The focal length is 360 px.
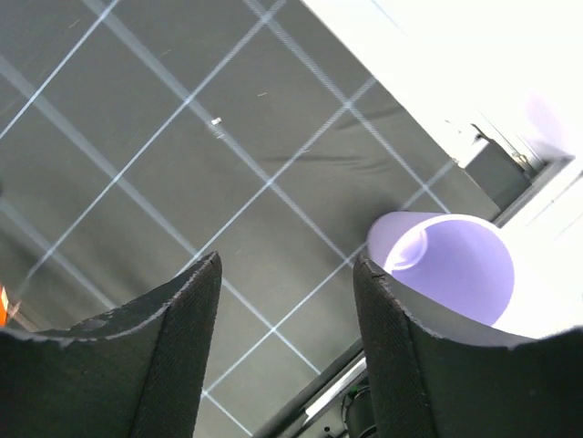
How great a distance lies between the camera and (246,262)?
1.177 feet

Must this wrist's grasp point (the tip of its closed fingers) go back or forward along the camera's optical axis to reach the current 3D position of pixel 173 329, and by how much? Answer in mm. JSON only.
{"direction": "back", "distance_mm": 62}

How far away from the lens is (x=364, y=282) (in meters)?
0.124

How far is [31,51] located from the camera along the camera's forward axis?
1.107ft

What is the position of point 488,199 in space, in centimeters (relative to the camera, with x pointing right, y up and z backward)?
(19.1, 1.9, -34.6)

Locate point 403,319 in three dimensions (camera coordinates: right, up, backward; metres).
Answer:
(0.026, -0.024, -0.084)

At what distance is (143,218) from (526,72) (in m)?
0.369

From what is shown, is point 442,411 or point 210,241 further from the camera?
point 210,241

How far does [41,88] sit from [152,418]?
380mm

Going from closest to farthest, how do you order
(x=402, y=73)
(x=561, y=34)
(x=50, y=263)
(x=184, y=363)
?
(x=184, y=363) < (x=561, y=34) < (x=402, y=73) < (x=50, y=263)

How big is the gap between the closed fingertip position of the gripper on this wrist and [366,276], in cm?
3.9

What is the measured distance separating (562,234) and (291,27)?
0.328 meters

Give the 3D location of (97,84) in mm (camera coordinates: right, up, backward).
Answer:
(-187, 129, -340)

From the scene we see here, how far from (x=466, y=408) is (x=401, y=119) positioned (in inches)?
12.43

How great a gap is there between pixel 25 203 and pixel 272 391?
31.8cm

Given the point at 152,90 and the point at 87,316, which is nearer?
the point at 152,90

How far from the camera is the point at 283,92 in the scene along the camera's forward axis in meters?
0.337

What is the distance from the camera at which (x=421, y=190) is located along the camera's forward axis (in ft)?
1.135

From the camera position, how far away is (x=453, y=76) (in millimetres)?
346

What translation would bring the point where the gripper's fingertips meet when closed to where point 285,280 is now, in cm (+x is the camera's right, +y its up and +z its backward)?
(-0.5, -4.4, -21.1)

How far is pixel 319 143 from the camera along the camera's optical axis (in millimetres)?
342

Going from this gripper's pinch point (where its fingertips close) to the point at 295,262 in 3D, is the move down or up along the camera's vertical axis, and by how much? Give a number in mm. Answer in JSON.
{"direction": "down", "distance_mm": 26}

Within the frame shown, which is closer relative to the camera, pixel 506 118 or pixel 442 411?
pixel 442 411

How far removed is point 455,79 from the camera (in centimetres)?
34.6

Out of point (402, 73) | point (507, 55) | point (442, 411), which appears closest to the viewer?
point (442, 411)

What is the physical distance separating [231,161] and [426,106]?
0.195 metres

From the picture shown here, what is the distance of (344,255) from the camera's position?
0.356 meters
